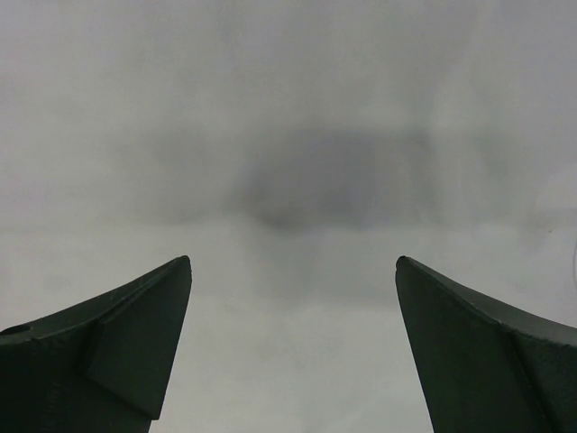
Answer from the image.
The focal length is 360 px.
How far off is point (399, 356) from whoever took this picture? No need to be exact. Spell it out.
Twenty-three centimetres

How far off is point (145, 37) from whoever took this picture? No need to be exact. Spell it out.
Fourteen centimetres

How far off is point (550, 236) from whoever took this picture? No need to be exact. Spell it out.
Eighteen centimetres

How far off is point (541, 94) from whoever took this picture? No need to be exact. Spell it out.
Fifteen centimetres

